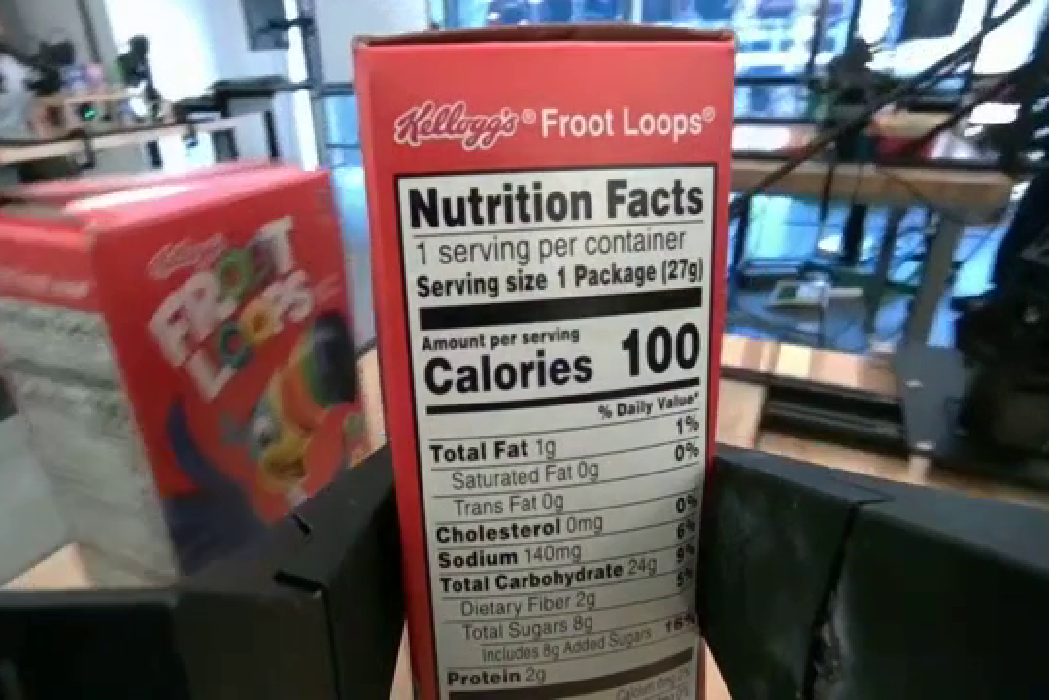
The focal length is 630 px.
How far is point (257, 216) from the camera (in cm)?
14.1
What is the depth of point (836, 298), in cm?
265.3
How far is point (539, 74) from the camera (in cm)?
6.9
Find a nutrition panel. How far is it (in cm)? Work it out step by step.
Location: (439, 582)
Endpoints: (416, 432), (708, 432)
Apparent size = 708 - 416 = 292 px
Actual size ≈ 3.8 cm
Depth = focal length × actual size / apparent size = 630 × 3.8 / 292 = 8.2 cm
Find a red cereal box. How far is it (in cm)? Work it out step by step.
Location: (558, 389)
Endpoints: (381, 362), (717, 362)
Apparent size = 717 - 381 = 336 px
Actual size ≈ 4.3 cm
Depth = focal length × actual size / apparent size = 630 × 4.3 / 336 = 8.1 cm
